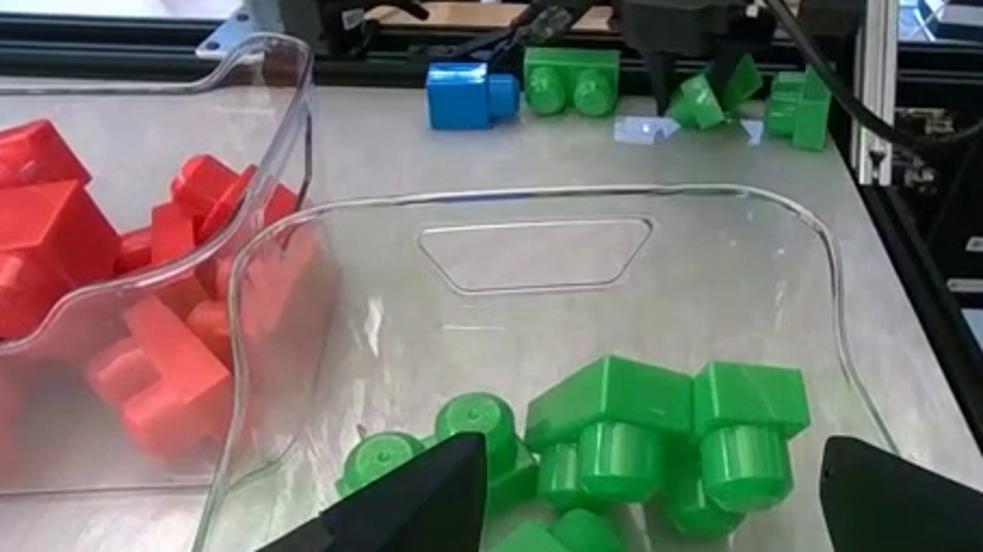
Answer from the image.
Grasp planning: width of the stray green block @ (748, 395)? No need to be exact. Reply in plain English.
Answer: Around 3cm across.
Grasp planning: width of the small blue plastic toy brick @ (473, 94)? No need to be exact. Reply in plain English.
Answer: About 4cm across.
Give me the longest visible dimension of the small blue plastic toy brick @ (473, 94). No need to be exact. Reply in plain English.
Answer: I make the small blue plastic toy brick @ (473, 94) about 6cm.
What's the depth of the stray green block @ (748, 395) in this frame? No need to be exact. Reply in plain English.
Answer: I'd estimate 22cm.
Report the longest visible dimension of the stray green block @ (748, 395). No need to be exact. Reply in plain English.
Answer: Around 5cm, longest side.
